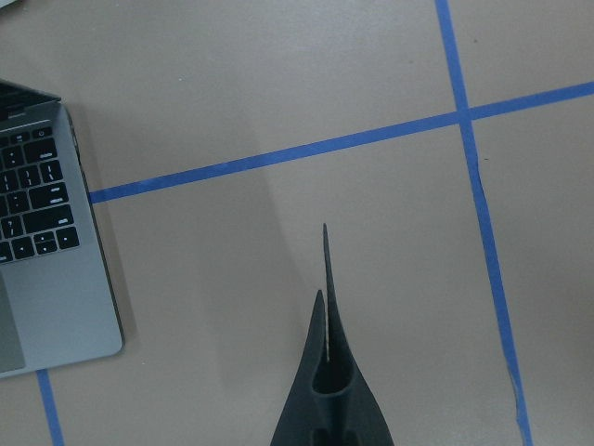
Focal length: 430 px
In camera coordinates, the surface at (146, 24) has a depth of 0.350 metres.
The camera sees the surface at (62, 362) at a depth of 0.358 metres.
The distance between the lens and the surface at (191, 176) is 0.355 metres.
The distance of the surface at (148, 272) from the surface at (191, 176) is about 0.089 metres.
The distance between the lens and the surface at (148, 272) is 0.359 metres.
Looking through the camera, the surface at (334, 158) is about 0.351 metres away.
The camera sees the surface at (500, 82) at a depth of 0.344 metres.
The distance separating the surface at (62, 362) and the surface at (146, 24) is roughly 0.289 metres.
